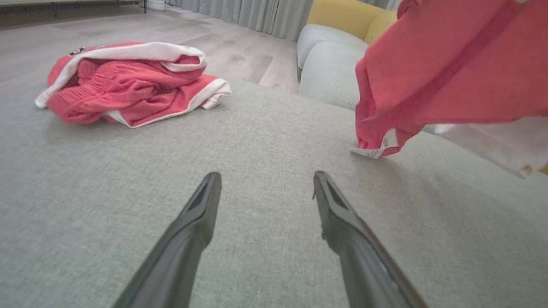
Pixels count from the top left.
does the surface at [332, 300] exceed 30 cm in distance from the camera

Nope

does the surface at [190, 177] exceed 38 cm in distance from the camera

Nope

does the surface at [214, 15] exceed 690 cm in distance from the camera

Nope

